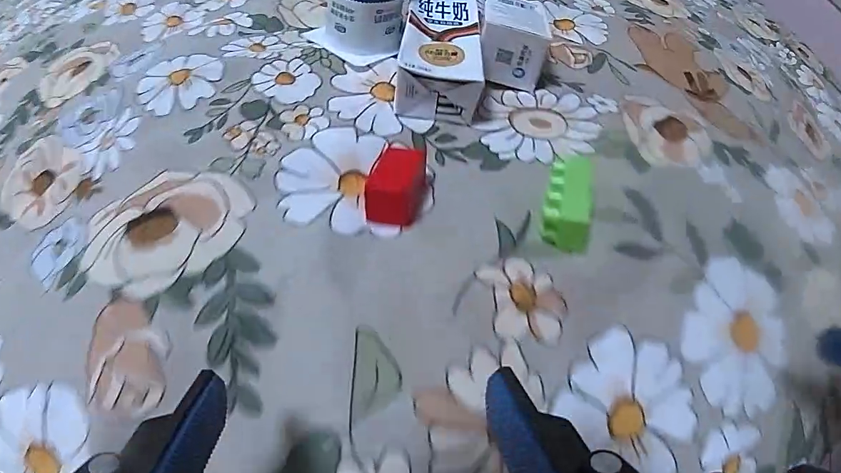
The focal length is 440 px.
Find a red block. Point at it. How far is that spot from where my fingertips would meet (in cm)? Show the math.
Where the fingertips would meet: pixel (359, 380), depth ≈ 13.1 cm
Red block: pixel (395, 186), depth ≈ 18.9 cm
Forward = object depth − fingertip depth = 18.9 − 13.1 = 5.8 cm
Right of the fingertips ≈ 1.6 cm
Down from the fingertips ≈ -7.0 cm
Total distance = √(forward² + right² + down²) = √(5.8² + 1.6² + (-7.0)²) = 9.2 cm
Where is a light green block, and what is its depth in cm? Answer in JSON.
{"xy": [567, 204], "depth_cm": 17.6}
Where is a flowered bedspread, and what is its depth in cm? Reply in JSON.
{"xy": [140, 235], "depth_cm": 20.1}
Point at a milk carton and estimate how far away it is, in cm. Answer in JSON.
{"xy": [440, 49], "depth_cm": 23.1}
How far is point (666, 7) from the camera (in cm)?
33.9
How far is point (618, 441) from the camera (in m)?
0.144
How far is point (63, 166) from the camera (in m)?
0.238
